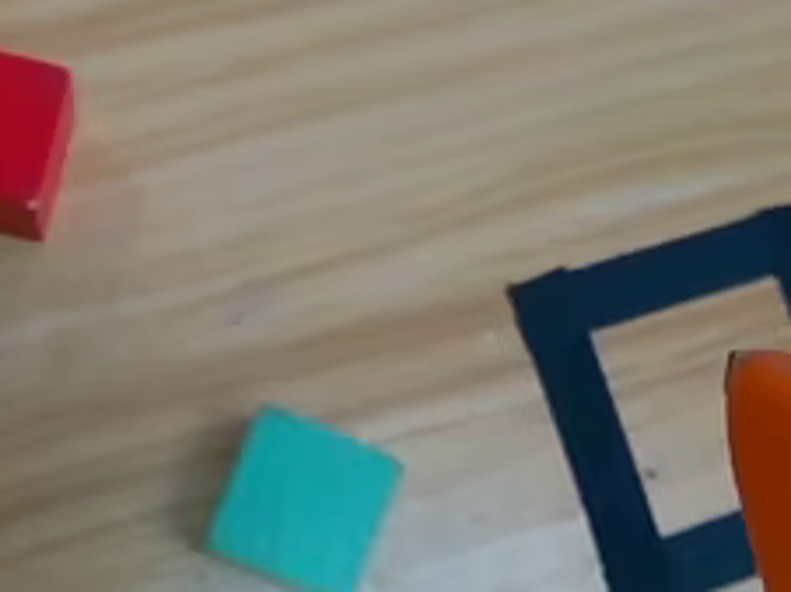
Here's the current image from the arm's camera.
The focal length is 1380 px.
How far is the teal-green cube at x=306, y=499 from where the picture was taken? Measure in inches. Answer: about 13.9 in
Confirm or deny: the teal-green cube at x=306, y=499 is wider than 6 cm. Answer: no
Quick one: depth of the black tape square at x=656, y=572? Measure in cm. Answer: about 39.9 cm
